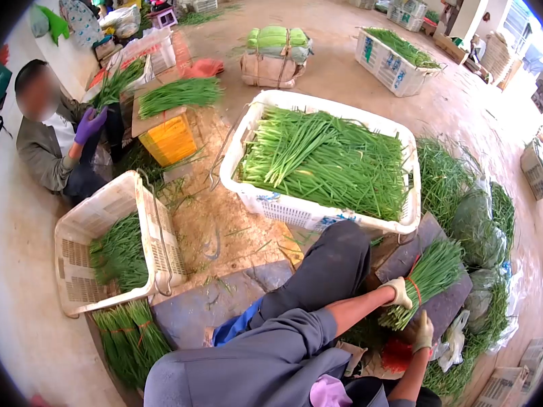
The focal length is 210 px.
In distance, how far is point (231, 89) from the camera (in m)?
1.350

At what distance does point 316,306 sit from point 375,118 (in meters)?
0.752

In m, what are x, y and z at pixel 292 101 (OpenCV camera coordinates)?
(0.086, -0.432, 0.808)

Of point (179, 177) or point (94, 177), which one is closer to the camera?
point (94, 177)

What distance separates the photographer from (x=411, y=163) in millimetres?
676

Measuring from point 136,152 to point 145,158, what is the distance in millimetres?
94

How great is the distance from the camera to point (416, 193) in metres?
0.597

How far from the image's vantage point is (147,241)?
0.576 meters

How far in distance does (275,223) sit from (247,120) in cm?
46.6

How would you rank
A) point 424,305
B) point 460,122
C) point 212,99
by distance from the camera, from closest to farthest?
point 424,305 < point 212,99 < point 460,122

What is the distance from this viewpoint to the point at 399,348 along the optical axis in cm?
65.5

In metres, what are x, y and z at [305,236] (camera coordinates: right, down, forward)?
(0.156, 0.150, 0.934)

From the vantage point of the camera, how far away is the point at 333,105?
781 millimetres

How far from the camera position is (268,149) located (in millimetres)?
706

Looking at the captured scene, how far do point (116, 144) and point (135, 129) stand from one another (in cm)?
39.4

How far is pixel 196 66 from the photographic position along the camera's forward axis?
116.9 centimetres

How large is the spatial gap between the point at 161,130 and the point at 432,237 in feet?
4.210

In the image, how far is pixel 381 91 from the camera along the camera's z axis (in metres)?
1.282

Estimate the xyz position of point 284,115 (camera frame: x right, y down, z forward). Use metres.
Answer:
(0.051, -0.356, 0.791)

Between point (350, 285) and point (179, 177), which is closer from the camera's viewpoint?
point (350, 285)

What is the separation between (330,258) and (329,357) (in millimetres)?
215

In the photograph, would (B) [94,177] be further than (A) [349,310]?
Yes

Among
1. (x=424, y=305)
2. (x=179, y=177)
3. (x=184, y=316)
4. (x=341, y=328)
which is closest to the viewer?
(x=341, y=328)
